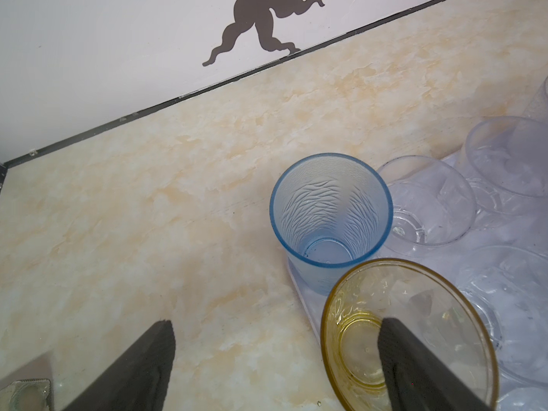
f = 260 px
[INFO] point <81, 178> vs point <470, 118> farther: Point <81, 178>
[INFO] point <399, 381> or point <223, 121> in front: Point <399, 381>
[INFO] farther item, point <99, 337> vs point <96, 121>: Point <96, 121>
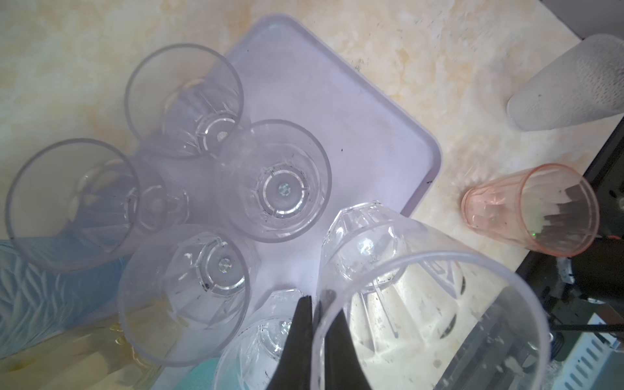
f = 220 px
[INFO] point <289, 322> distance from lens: 22.6 centimetres
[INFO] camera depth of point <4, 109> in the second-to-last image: 44.4 centimetres
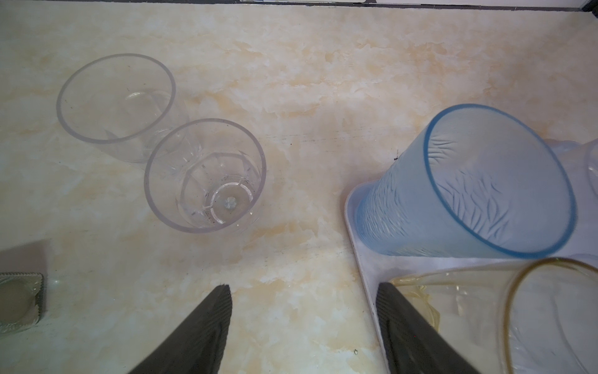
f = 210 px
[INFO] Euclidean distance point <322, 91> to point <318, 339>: 28.2 centimetres
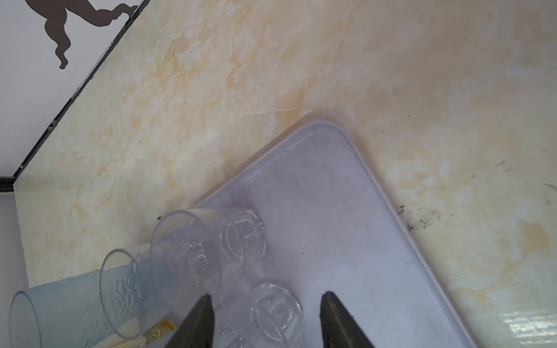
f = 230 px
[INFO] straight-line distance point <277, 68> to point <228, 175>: 12.8 centimetres
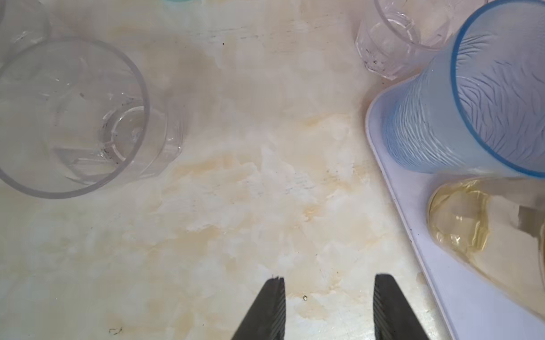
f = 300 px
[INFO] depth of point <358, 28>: 26.3 centimetres
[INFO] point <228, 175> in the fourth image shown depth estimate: 28.4 centimetres
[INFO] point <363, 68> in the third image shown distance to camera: 32.9 centimetres
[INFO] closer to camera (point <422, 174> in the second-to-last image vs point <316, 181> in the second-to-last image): Point <422, 174> in the second-to-last image
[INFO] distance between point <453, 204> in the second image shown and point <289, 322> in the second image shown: 22.3 centimetres
